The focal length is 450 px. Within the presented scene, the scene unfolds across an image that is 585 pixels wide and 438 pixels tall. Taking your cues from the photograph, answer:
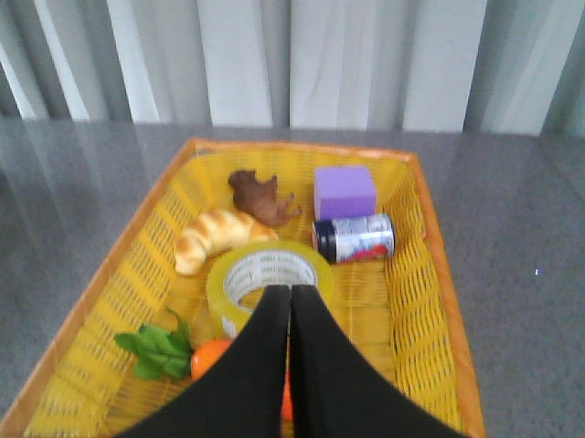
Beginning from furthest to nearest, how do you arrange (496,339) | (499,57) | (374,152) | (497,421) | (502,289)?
(499,57)
(374,152)
(502,289)
(496,339)
(497,421)

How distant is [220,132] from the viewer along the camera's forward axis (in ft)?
2.322

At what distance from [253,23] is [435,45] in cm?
25.0

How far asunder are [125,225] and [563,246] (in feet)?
1.626

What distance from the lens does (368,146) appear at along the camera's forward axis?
0.677 metres

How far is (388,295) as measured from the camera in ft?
1.419

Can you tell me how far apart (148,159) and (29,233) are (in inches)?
7.31

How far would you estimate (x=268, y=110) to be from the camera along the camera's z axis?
2.302 feet

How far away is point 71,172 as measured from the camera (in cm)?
60.6

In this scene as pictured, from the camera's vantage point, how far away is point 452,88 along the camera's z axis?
0.662 metres

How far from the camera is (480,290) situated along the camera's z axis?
451 mm

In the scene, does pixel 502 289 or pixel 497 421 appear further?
pixel 502 289

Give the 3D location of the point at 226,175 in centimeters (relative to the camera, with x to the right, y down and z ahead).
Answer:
(-7.7, -4.0, 54.6)

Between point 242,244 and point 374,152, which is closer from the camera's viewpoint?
point 242,244

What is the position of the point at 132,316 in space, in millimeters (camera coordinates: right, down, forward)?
(-133, 91, 382)

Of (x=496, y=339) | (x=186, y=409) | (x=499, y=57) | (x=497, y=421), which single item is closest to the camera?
(x=186, y=409)

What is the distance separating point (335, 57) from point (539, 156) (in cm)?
32.5

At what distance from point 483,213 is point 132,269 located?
40.5 cm

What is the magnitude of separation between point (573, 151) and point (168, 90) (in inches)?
24.41

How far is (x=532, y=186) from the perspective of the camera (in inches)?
23.30

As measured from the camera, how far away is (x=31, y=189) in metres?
0.575

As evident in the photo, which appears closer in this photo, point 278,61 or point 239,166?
point 239,166

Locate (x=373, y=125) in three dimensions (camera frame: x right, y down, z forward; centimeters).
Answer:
(13.4, -13.3, 72.0)
